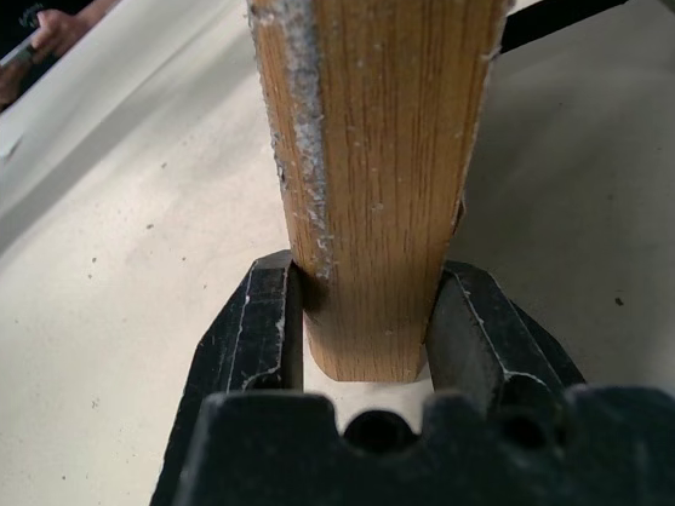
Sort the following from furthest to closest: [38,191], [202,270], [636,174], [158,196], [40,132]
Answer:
[40,132] > [38,191] > [158,196] > [202,270] > [636,174]

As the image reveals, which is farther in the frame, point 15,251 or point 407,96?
point 15,251

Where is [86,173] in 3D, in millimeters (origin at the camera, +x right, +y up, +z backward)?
(-165, 52, -309)

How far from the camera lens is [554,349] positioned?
0.073m

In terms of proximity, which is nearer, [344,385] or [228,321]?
[228,321]

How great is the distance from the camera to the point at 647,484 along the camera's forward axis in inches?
1.95

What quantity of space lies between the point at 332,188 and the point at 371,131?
1.0cm

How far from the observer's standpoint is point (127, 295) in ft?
0.666

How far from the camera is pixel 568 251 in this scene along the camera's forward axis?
0.390 ft

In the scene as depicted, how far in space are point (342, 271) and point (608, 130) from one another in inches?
3.75

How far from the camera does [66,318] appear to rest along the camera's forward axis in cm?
21.8

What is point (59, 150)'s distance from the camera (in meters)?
0.368

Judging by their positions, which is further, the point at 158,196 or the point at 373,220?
the point at 158,196

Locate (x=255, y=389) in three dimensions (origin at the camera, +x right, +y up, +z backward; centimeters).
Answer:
(-1.1, -1.8, -6.2)

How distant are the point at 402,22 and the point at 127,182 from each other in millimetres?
247

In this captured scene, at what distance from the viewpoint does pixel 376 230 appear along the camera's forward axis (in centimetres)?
7.5

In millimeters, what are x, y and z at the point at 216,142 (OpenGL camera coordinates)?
(-61, 56, -241)

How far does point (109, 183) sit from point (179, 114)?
0.193 feet

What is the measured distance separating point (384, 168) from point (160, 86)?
0.314 m

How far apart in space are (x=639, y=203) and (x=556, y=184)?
0.066ft

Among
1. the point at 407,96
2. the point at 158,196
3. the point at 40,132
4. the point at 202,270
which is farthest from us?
the point at 40,132

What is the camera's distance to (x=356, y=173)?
0.067 m

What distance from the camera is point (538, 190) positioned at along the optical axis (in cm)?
13.1
